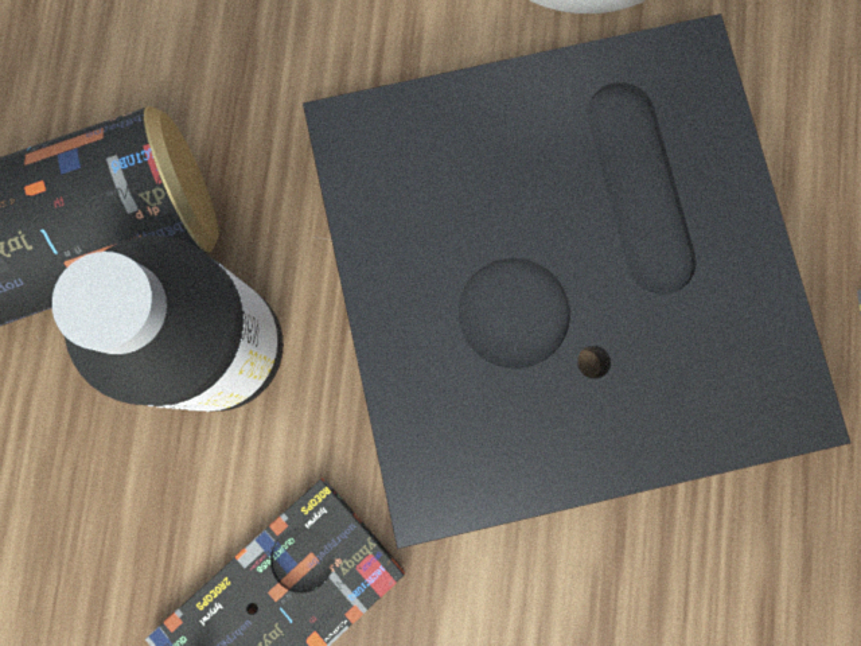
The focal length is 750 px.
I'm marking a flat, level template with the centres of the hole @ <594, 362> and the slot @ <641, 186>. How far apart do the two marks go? about 83 mm
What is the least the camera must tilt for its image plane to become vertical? about 82 deg
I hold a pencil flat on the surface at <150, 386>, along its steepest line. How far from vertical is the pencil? about 35 deg
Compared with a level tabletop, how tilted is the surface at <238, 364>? about 90 deg
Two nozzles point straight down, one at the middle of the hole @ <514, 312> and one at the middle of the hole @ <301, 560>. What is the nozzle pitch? about 142 mm
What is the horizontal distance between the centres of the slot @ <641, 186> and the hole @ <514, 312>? about 82 mm
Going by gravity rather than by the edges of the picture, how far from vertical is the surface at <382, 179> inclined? about 90 deg
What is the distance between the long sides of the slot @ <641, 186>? about 31 mm
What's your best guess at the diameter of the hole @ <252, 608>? about 5 mm
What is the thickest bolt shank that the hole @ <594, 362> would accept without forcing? about 15 mm
